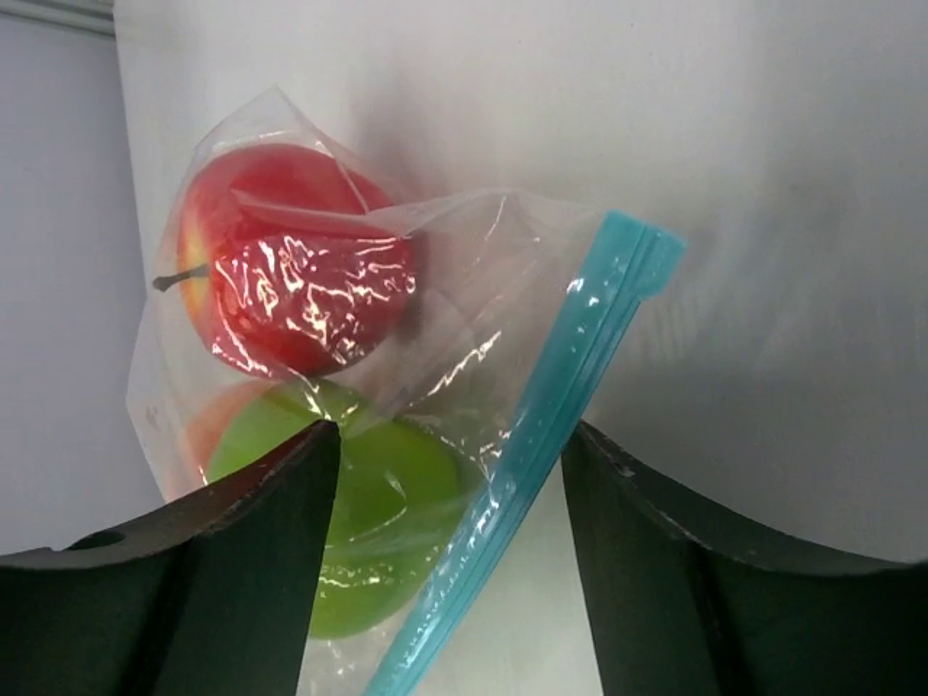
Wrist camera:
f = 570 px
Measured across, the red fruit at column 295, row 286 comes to 0.080 meters.
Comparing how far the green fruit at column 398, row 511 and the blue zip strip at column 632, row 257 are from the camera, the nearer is the blue zip strip.
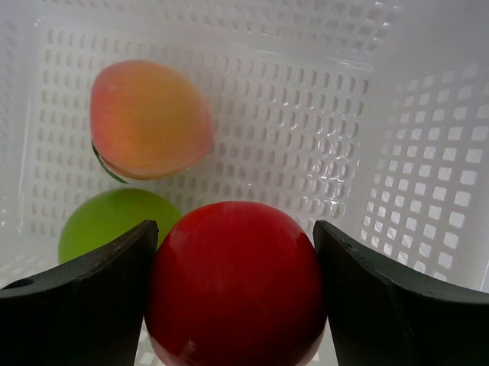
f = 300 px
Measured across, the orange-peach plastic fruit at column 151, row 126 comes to 0.068 meters.
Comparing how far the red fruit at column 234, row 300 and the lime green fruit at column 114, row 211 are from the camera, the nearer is the red fruit.
